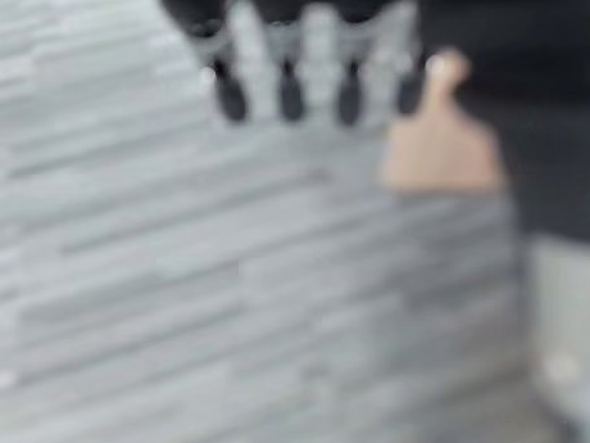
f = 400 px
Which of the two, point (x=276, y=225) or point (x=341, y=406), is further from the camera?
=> Point (x=276, y=225)
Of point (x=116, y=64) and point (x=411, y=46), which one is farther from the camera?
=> Point (x=116, y=64)
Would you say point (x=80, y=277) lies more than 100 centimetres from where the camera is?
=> Nope
